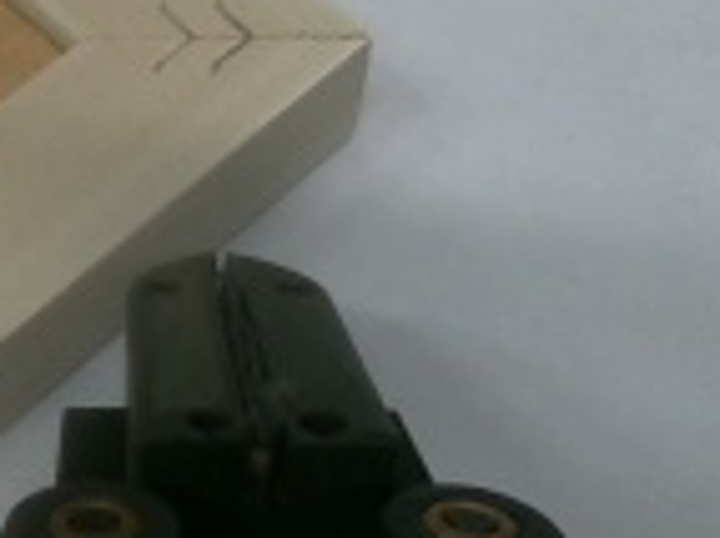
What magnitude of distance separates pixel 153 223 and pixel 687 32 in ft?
0.277

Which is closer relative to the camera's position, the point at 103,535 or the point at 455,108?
the point at 103,535

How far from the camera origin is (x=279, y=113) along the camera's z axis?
12.4 cm

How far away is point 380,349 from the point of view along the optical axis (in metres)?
0.127

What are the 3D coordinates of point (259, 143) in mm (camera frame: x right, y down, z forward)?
(-11, -13, 113)

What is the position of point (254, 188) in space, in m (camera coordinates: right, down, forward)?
(-0.013, -0.009, 0.129)

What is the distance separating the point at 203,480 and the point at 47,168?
0.040m

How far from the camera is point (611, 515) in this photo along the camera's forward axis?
12.1 centimetres

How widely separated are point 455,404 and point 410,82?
0.143 ft

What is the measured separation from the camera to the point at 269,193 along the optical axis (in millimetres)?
133

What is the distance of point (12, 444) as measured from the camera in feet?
0.323

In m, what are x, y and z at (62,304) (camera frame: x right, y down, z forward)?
(-0.026, 0.003, 0.094)

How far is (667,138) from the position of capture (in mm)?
145

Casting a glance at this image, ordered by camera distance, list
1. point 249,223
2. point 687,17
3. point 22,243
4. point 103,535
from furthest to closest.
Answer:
point 687,17 → point 249,223 → point 22,243 → point 103,535

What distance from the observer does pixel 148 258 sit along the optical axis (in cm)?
10.3

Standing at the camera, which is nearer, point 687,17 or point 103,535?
point 103,535

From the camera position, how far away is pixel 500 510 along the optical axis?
3.03 inches

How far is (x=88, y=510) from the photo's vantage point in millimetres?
70

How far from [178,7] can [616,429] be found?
0.228 ft

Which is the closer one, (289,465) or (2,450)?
(289,465)

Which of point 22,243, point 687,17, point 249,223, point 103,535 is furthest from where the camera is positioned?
point 687,17
